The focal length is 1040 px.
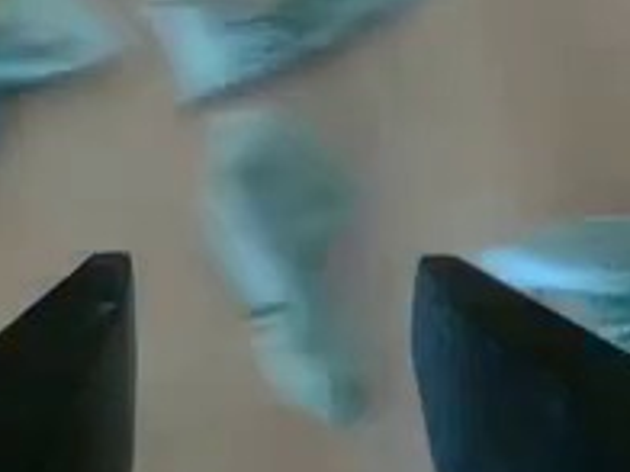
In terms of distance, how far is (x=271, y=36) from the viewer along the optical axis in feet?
0.648

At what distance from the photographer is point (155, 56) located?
202 millimetres

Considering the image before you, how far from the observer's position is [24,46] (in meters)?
0.194

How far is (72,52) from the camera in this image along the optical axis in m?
0.195

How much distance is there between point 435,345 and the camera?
10.1 cm

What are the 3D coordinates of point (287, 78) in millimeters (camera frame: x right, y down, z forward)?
(-6, -31, 203)

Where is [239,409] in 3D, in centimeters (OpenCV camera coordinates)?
(-1.4, 3.1, 19.0)

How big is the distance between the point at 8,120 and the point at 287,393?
74 mm

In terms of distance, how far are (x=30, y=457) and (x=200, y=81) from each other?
13.8cm

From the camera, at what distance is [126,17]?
20.4cm

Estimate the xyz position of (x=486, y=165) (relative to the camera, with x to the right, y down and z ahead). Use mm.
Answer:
(32, -14, 202)

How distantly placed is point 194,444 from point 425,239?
5.6 centimetres

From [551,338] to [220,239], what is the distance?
0.113m

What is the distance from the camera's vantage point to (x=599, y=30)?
0.209m

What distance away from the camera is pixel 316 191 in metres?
0.197

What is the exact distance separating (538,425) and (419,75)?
132mm

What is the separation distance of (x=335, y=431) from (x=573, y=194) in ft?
0.205

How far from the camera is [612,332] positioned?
19.1 cm
